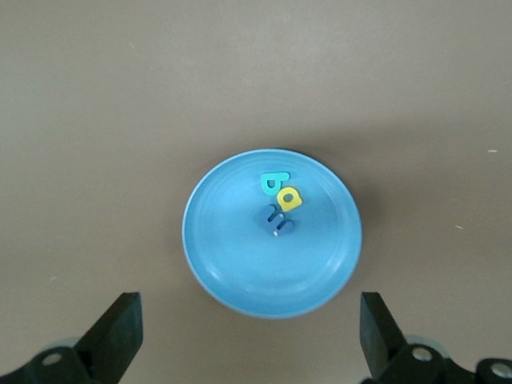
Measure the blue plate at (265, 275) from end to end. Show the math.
Physical size ≈ 19.6 cm
Endpoints: (183, 233), (361, 233)
Size in the image = 361 - 183 = 178 px
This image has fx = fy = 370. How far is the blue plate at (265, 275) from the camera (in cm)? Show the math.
Depth = focal length · physical size / size in the image = 370 · 19.6 / 178 = 40.7 cm
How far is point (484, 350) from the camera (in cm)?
45.0
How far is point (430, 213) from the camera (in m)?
0.420
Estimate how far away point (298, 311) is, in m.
0.423
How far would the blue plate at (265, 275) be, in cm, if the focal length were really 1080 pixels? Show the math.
Depth = focal length · physical size / size in the image = 1080 · 19.6 / 178 = 118.9 cm
